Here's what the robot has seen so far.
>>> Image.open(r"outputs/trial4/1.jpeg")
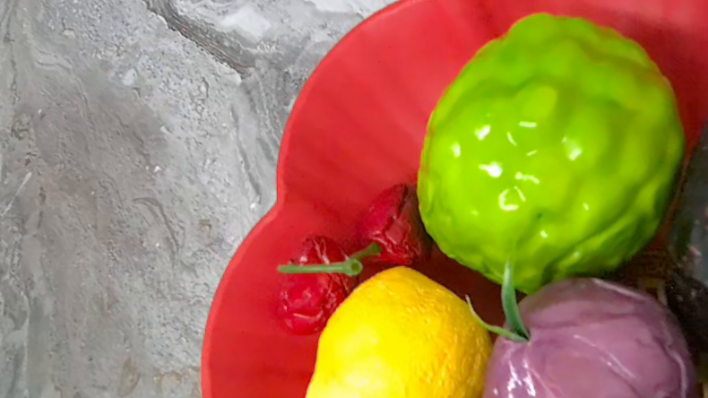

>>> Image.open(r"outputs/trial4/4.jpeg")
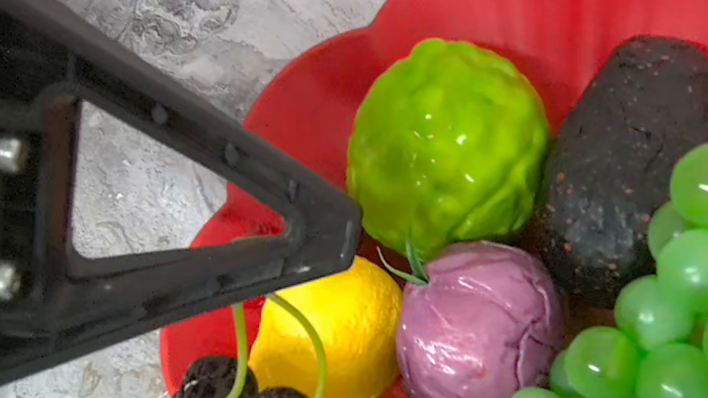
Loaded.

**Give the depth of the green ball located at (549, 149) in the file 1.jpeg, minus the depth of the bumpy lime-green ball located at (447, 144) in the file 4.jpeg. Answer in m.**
-0.041

